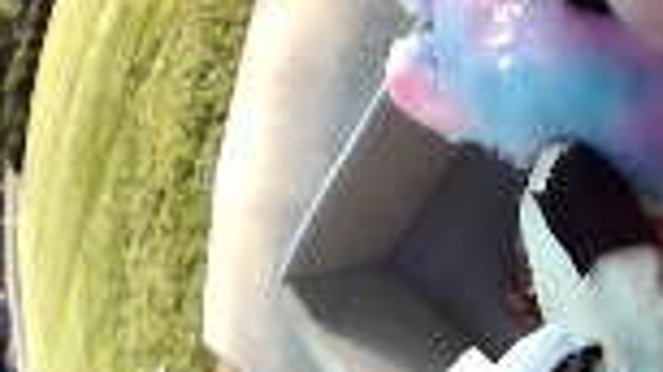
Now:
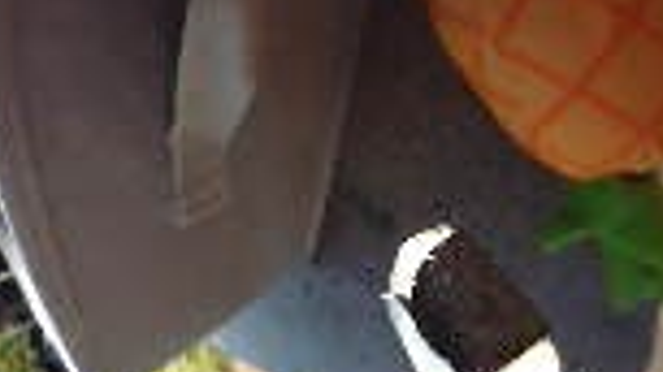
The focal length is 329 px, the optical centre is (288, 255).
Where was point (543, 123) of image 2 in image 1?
moved
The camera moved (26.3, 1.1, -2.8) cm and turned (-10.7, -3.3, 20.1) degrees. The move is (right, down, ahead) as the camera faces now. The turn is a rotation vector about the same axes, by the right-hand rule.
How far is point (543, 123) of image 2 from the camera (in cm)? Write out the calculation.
Match in image 1: it moved, so can't triangulate
Estimated depth ≈ 6.3 cm
